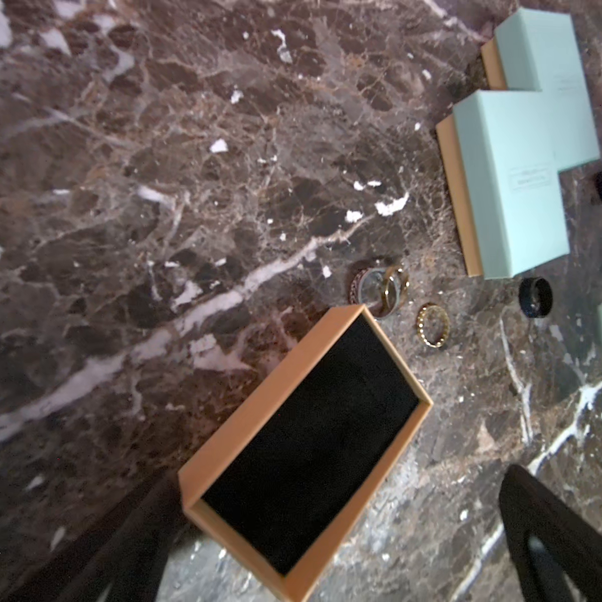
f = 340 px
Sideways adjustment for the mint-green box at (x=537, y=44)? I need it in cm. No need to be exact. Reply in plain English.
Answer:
I need to move sideways to line up with the mint-green box at (x=537, y=44), and the move is 11 cm to the right.
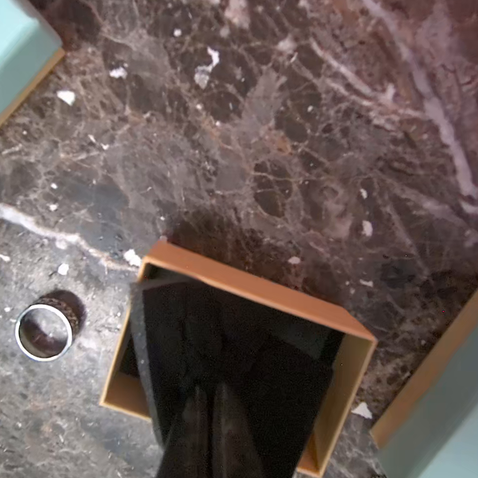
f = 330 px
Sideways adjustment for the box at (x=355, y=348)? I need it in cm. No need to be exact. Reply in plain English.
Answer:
I need to move sideways to line up with the box at (x=355, y=348), and the move is 5 cm to the right.
